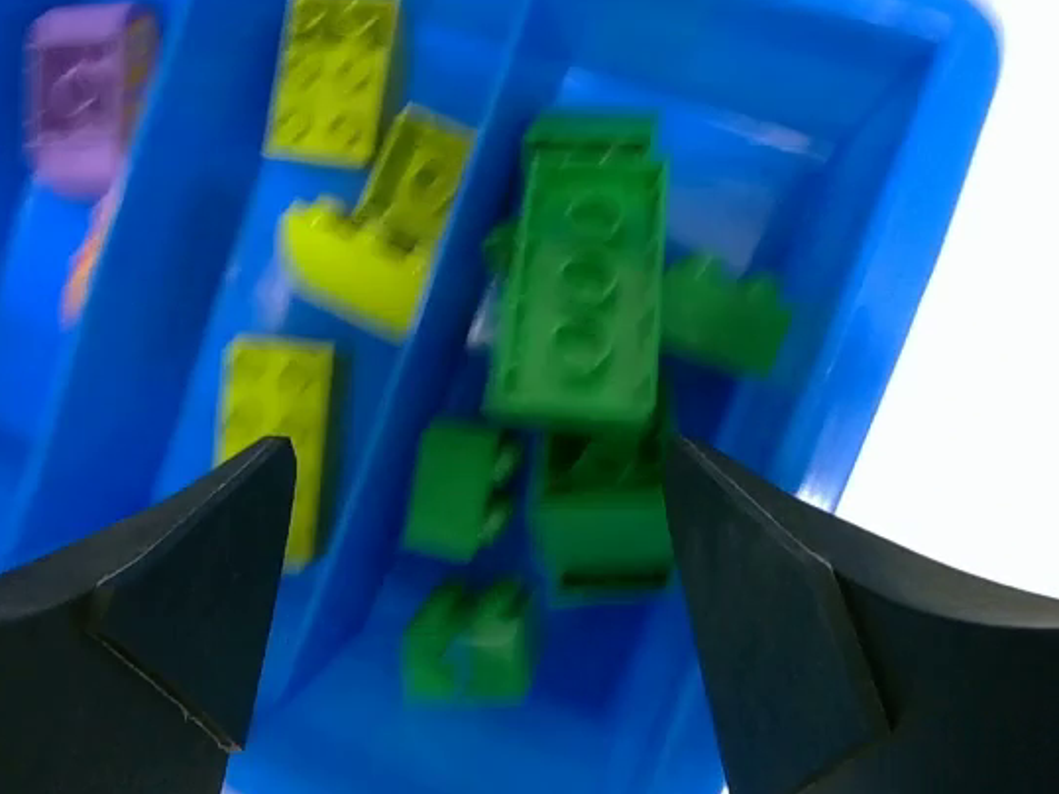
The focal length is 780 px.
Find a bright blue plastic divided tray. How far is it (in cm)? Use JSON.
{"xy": [820, 89], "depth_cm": 16.8}
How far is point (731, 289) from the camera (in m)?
0.186
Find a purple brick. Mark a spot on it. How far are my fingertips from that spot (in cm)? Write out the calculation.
Where the fingertips would meet: at (477, 456), depth ≈ 14.9 cm
Purple brick: at (91, 54), depth ≈ 23.6 cm
Ahead = object depth − fingertip depth = 23.6 − 14.9 = 8.7 cm
Right of the fingertips ≈ -12.1 cm
Down from the fingertips ≈ -11.1 cm
Total distance = √(ahead² + right² + down²) = √(8.7² + (-12.1)² + (-11.1)²) = 18.6 cm
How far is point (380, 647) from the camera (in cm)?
21.5
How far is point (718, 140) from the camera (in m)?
0.209
